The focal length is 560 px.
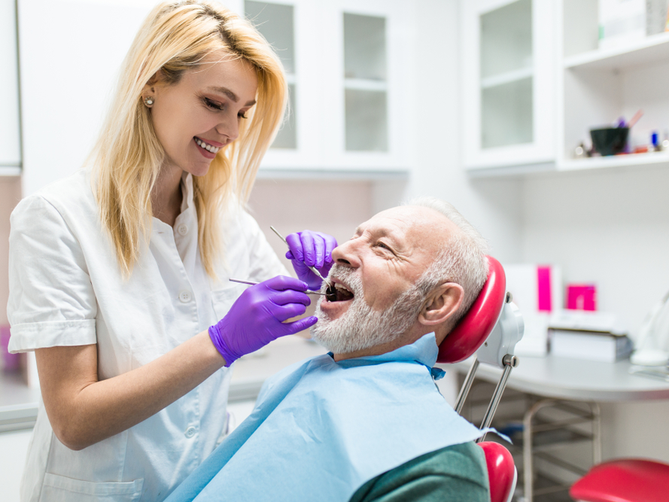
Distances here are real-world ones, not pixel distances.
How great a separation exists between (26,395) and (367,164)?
63.8 inches

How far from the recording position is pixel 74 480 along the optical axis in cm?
109

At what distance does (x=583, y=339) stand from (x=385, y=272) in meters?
1.52

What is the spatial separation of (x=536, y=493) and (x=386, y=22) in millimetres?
2199

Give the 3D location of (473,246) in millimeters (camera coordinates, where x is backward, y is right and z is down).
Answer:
(-1207, 299, -10)

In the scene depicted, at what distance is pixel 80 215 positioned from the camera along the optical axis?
3.57 feet

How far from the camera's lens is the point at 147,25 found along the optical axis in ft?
3.72

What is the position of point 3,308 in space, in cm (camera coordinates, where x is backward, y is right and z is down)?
(-223, -134, 23)

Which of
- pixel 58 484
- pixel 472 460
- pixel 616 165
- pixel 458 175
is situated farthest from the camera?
pixel 458 175

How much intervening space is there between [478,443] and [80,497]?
80cm

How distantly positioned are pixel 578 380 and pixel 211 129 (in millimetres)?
1534

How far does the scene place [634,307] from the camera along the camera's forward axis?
246 centimetres

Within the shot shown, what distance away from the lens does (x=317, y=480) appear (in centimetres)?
93

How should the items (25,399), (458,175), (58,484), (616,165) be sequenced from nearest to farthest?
(58,484) < (25,399) < (616,165) < (458,175)

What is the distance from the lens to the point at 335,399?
3.31 ft

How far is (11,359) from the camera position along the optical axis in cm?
220

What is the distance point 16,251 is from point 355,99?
5.85ft

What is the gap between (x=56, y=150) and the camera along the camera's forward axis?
6.31 ft

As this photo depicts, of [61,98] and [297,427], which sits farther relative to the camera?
[61,98]

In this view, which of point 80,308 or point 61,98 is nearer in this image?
point 80,308

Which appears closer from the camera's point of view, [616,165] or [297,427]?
[297,427]

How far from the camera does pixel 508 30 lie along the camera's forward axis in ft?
8.27

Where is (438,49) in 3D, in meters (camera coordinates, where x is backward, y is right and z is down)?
(-2.65, 0.49, -0.95)
